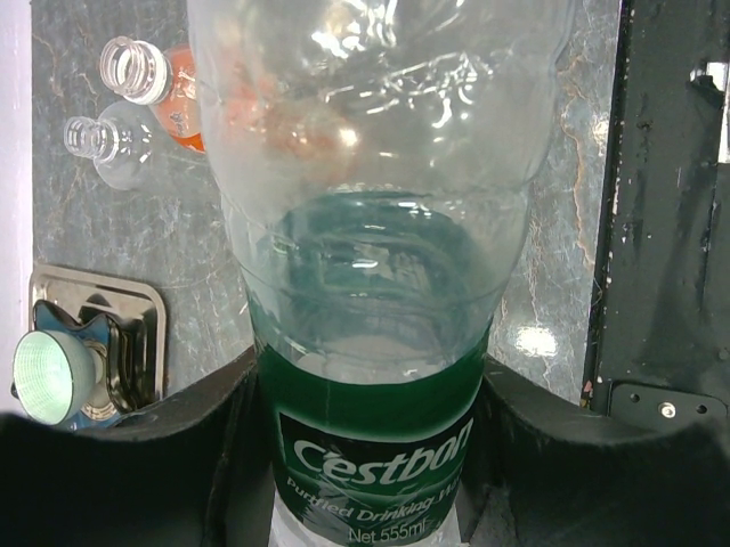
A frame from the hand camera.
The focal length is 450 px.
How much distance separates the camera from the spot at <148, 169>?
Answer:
Around 13.1 inches.
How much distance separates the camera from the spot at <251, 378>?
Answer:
Around 3.9 inches.
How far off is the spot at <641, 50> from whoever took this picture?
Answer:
Around 12.3 inches.
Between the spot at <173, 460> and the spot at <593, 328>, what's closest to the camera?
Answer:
The spot at <173, 460>.
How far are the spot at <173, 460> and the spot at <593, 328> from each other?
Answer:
Around 13.3 inches.
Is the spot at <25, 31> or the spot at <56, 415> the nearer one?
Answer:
The spot at <56, 415>.
